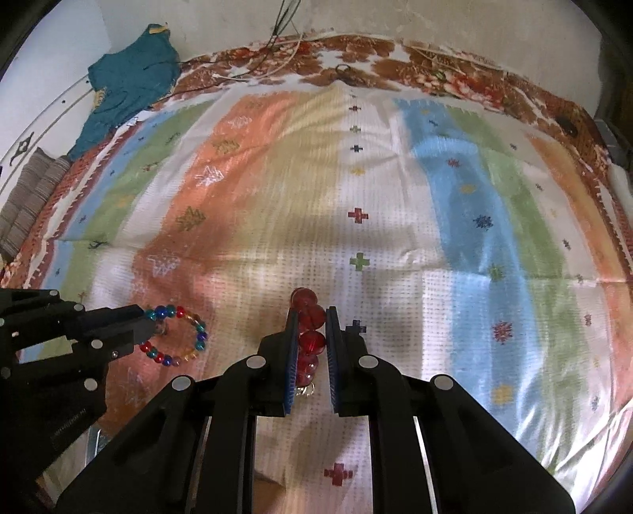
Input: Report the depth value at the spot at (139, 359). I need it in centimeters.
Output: 17.0
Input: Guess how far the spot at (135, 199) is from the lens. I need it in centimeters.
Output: 27.6
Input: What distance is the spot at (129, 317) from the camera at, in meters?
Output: 0.111
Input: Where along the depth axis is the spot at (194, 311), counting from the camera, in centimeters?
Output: 19.8
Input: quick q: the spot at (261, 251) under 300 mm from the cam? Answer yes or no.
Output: yes
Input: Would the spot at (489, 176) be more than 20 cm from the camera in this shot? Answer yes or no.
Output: yes
